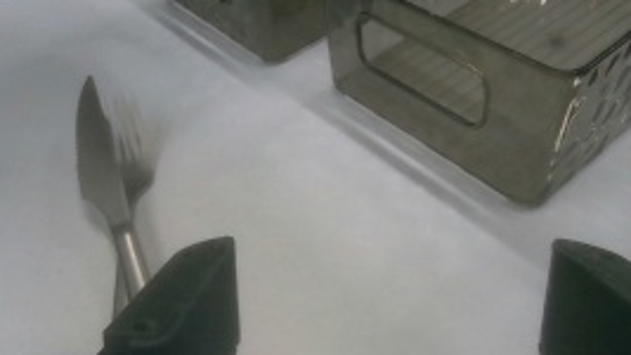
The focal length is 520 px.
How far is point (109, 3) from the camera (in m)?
0.41
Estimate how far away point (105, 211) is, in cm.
25.1
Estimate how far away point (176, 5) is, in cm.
40.1
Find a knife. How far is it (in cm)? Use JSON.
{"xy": [102, 190], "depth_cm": 25.9}
